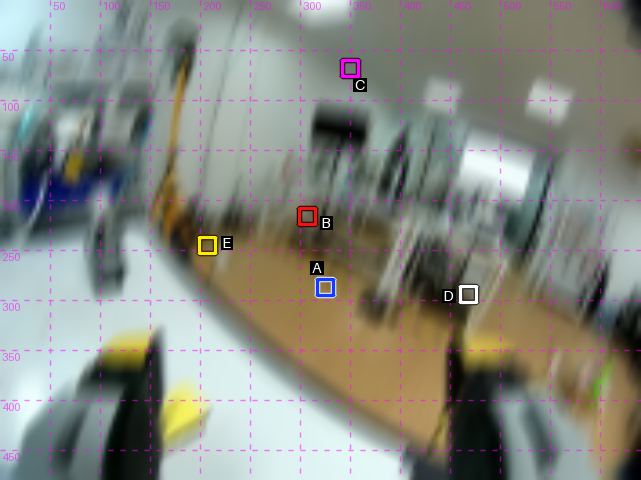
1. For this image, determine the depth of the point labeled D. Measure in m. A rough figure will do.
approx. 2.3 m
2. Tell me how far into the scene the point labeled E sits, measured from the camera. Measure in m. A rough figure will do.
approx. 2.2 m
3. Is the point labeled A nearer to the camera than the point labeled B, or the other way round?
the point labeled A
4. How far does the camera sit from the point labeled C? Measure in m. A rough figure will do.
approx. 3.7 m
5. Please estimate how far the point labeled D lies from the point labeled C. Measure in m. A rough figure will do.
approx. 4.0 m
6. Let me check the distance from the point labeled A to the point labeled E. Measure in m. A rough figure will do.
approx. 1.2 m
